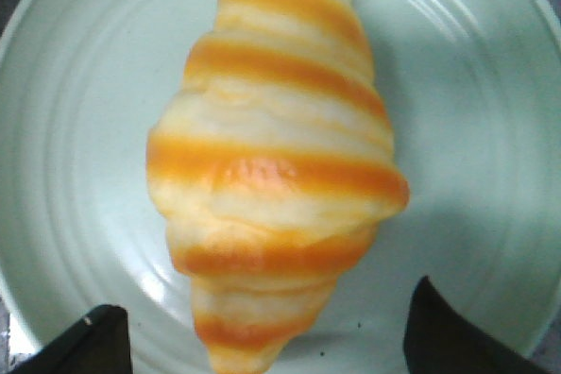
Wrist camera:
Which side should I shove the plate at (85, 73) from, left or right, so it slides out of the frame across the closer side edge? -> Right.
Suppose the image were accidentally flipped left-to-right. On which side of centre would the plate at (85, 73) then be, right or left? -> Right.
